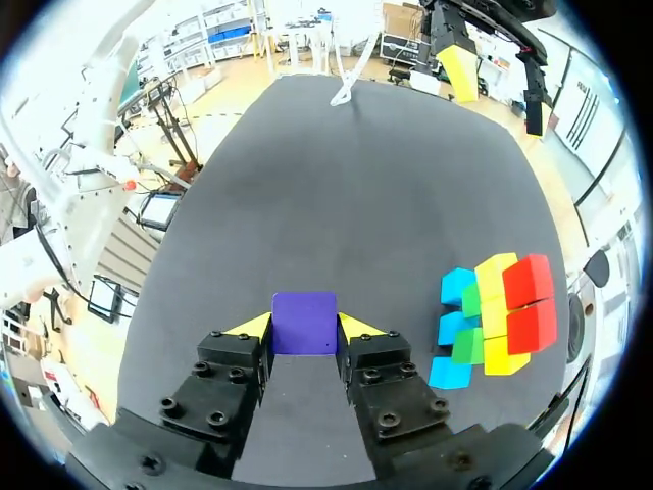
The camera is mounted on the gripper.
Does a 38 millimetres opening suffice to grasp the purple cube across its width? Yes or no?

Yes.

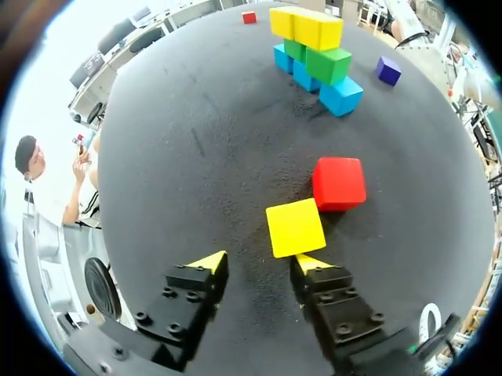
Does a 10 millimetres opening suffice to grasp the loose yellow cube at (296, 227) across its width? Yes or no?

No.

